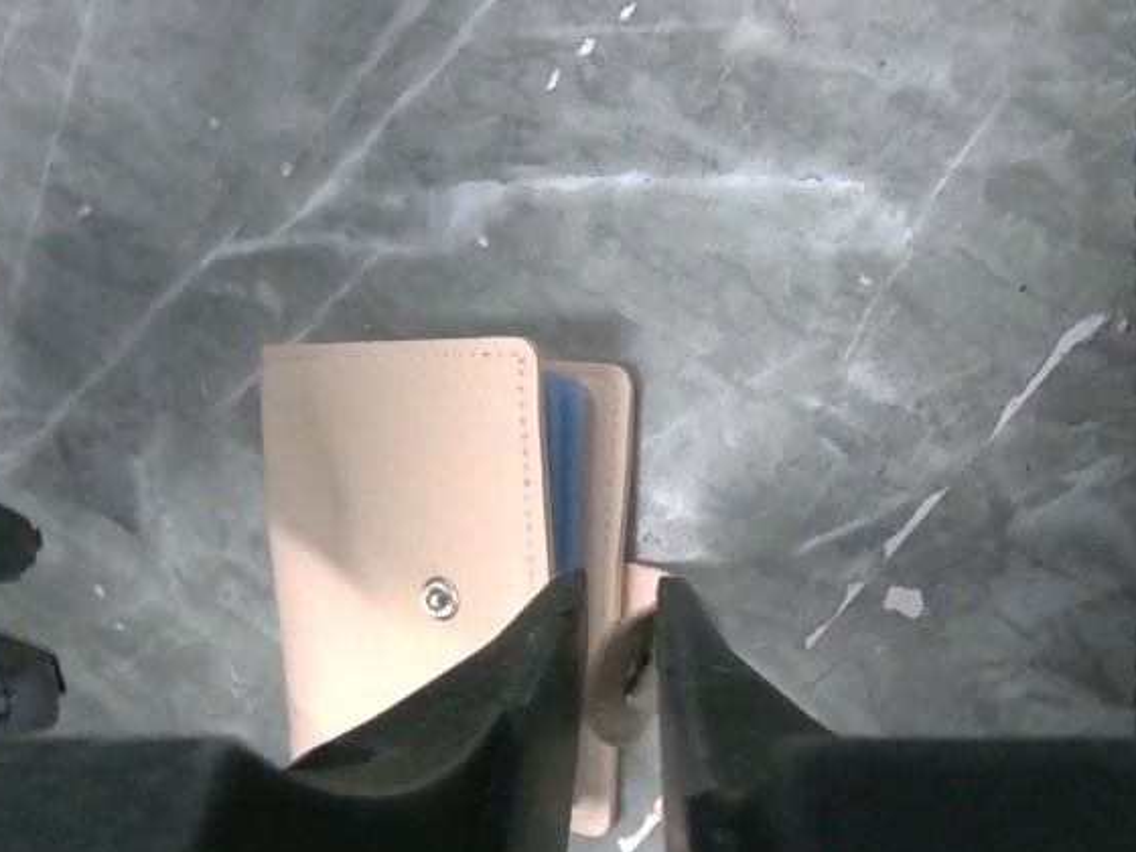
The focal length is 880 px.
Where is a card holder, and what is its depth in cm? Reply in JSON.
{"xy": [400, 420], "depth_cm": 17.6}
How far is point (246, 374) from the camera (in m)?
0.21
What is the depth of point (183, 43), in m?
0.20
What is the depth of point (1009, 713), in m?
0.17
